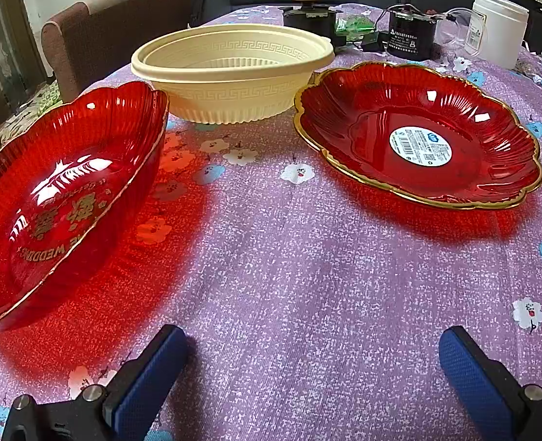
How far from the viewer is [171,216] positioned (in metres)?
0.156

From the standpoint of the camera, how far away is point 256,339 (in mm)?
110

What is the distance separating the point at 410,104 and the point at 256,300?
0.184 metres

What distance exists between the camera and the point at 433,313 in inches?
4.17

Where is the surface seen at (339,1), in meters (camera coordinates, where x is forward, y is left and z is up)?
(1.059, -0.263, 0.997)

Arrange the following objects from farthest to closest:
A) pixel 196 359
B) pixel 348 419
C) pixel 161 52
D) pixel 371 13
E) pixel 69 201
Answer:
pixel 371 13 → pixel 161 52 → pixel 69 201 → pixel 196 359 → pixel 348 419

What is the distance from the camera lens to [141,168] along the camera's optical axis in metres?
0.118

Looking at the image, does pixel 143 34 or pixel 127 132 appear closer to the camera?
pixel 127 132

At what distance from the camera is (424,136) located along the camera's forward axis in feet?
0.585

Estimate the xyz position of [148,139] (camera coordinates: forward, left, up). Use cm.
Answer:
(17.5, 7.9, 5.2)

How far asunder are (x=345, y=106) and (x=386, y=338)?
0.503 feet

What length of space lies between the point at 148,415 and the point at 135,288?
69 mm

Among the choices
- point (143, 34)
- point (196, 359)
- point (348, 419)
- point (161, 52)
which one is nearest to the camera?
point (348, 419)

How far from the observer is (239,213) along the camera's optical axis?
0.499 ft

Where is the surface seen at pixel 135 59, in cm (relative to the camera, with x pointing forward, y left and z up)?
(16.3, 9.3, 10.6)

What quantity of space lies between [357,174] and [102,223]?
0.108 meters

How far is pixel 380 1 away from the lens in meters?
0.988

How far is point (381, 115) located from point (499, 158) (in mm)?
89

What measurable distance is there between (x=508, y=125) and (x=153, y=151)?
0.716 feet

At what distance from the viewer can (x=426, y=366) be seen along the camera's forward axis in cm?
9.3

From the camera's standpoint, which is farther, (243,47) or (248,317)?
(243,47)

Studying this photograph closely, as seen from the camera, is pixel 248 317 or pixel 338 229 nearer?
pixel 248 317

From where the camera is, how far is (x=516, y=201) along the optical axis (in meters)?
0.110
